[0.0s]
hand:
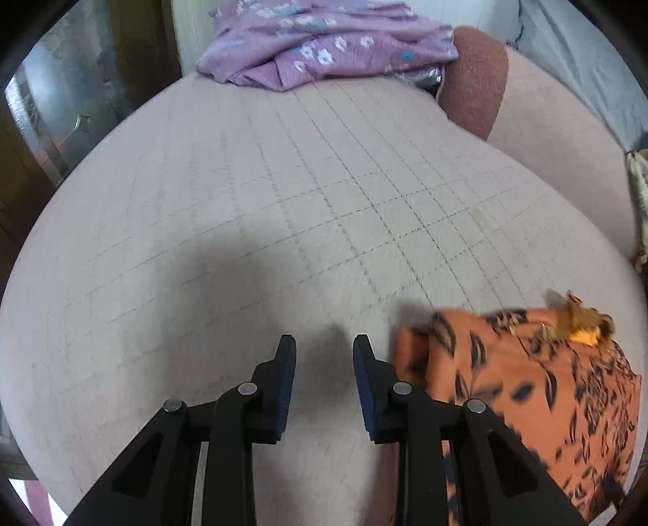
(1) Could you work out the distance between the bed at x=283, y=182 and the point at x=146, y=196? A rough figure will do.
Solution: 5 inches
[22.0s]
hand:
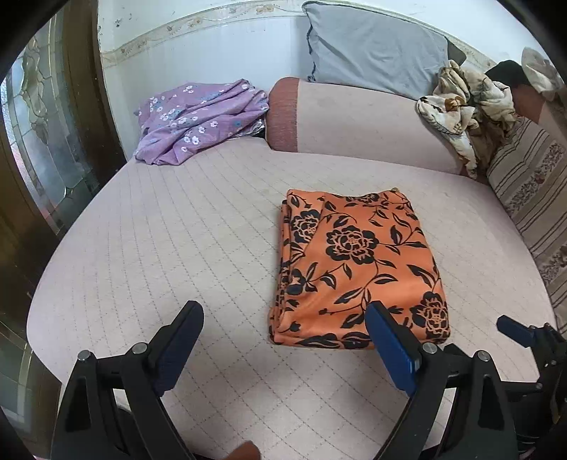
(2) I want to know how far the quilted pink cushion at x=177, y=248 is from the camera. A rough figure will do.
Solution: 12 inches
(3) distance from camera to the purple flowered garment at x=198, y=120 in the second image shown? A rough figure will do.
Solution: 20 inches
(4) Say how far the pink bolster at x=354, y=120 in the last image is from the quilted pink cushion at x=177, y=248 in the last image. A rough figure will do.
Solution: 22 inches
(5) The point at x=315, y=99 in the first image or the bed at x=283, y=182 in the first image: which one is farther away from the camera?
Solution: the point at x=315, y=99 in the first image
